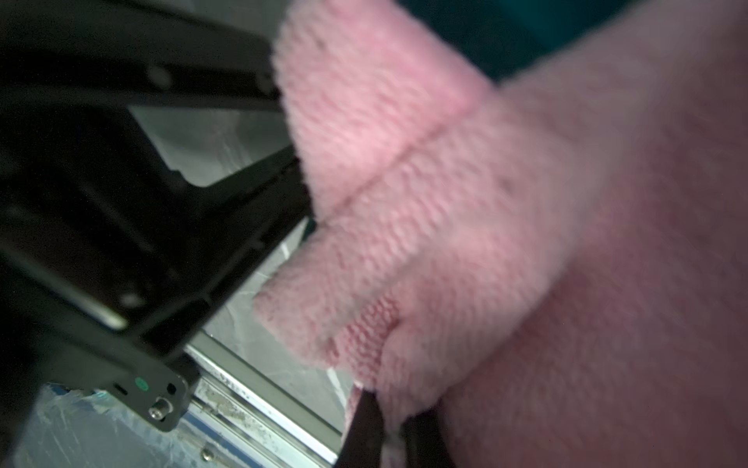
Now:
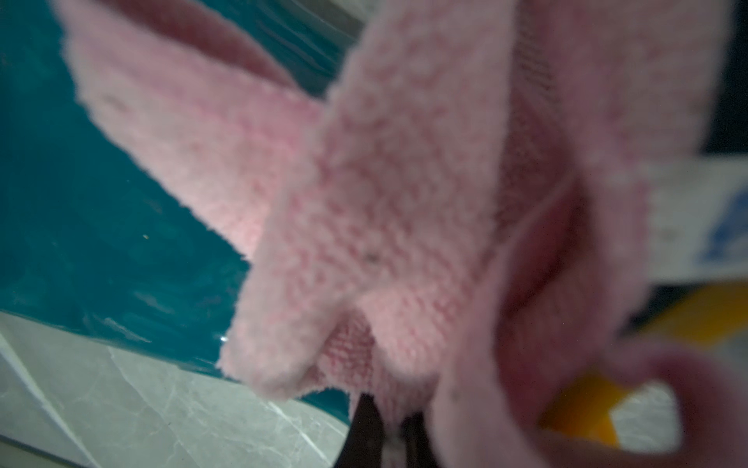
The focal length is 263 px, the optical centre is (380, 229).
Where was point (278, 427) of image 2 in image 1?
out of view
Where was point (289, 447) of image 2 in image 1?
out of view
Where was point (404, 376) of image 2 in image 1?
moved
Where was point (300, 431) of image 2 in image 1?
out of view
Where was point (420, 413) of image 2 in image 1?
moved
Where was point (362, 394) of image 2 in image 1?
on the gripper
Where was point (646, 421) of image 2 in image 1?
out of view
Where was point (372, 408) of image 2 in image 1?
on the gripper
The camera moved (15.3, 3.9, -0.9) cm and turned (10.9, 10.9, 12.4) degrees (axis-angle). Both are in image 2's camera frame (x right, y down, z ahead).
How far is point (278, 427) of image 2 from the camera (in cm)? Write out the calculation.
In image 1: out of view, so can't triangulate
Depth ~ 13.6 cm
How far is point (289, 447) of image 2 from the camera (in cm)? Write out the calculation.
In image 1: out of view, so can't triangulate
Depth ~ 13.8 cm
